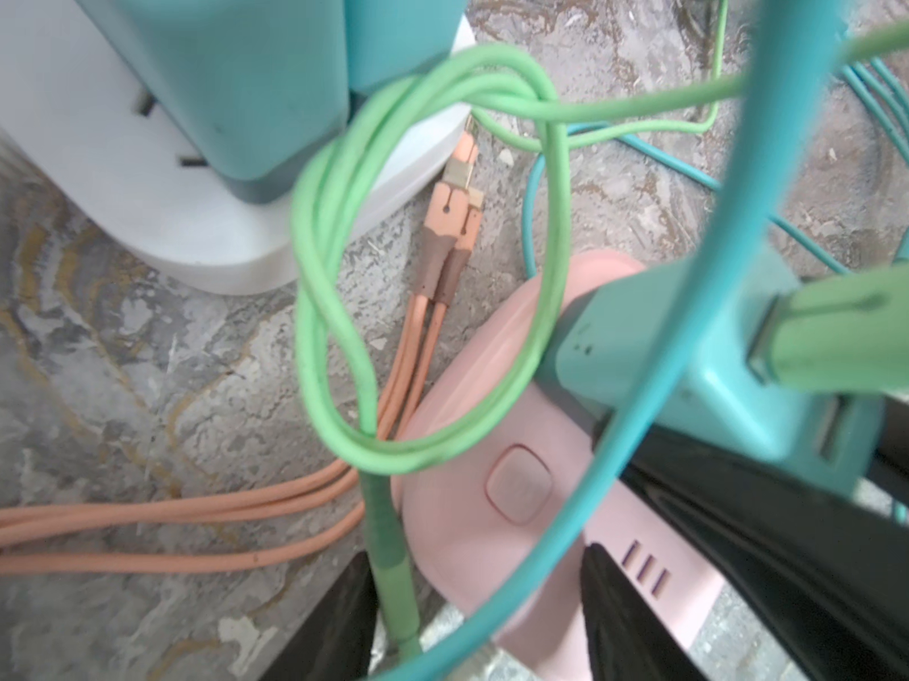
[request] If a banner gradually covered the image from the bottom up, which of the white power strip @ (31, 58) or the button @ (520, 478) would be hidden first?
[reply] the button
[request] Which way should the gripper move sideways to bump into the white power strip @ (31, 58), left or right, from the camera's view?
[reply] left
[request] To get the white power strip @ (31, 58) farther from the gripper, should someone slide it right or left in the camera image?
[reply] left
